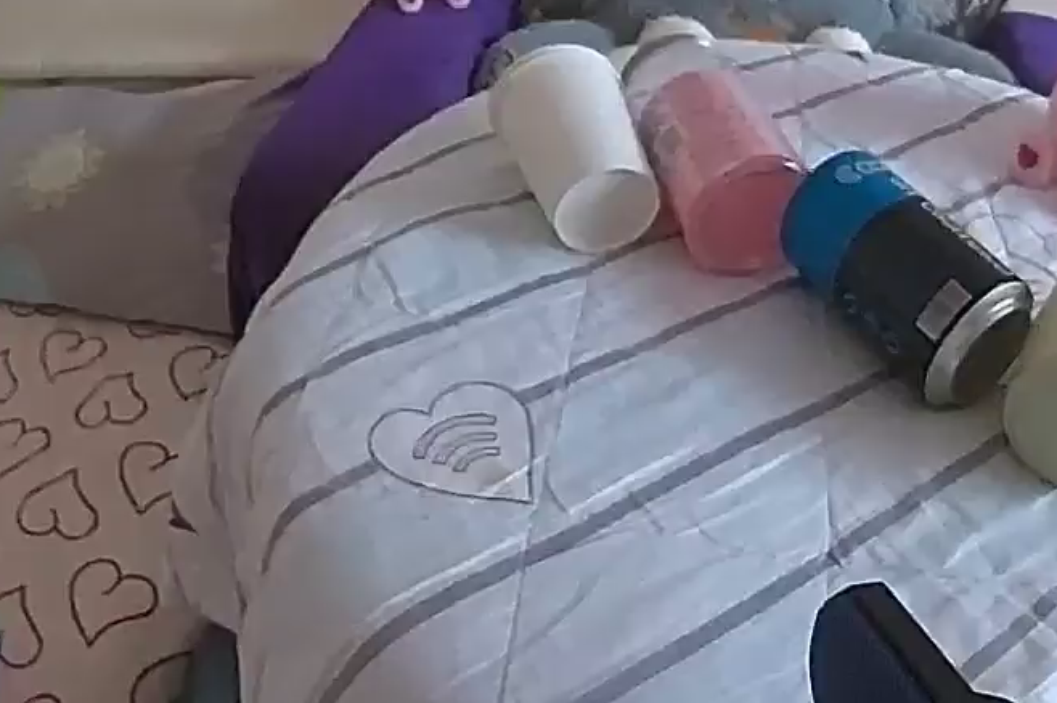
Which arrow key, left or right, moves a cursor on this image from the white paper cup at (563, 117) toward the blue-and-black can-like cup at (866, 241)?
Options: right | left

right

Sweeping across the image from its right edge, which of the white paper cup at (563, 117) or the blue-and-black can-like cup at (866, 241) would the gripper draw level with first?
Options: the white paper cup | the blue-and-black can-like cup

the blue-and-black can-like cup

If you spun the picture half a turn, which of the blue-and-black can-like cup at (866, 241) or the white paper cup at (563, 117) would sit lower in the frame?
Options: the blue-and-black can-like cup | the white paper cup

the white paper cup

